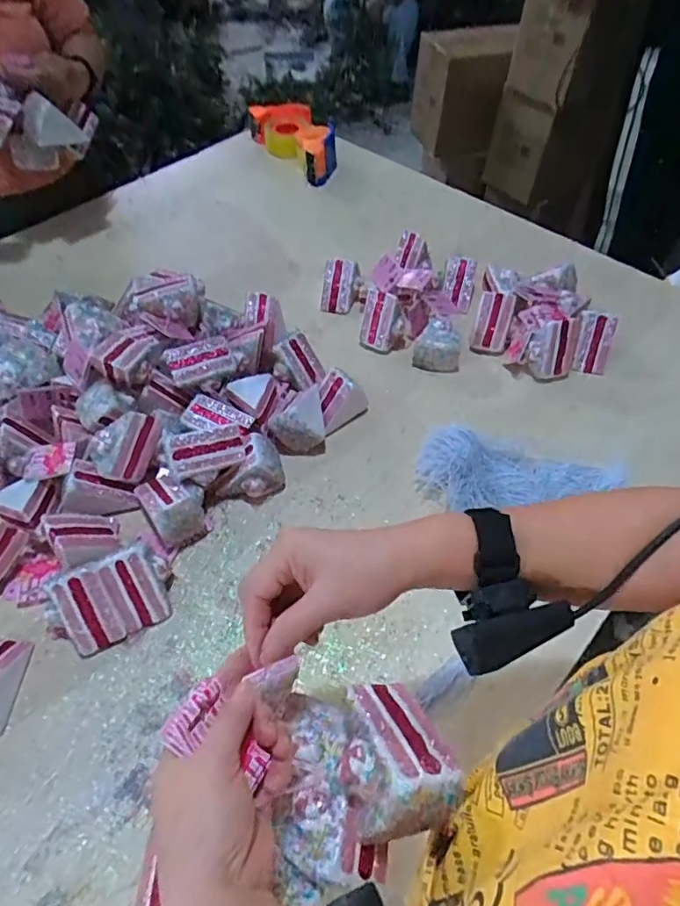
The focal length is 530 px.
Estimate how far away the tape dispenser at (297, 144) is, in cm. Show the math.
Edge pixels: (248, 106), (334, 172)
Real span ≈ 23.8 cm
Span in pixels = √((334 − 248)² + (172 − 106)²) = 108 px
Distance from the camera = focal length × real span ÷ span in pixels = 530 × 23.8 ÷ 108 = 116.8 cm
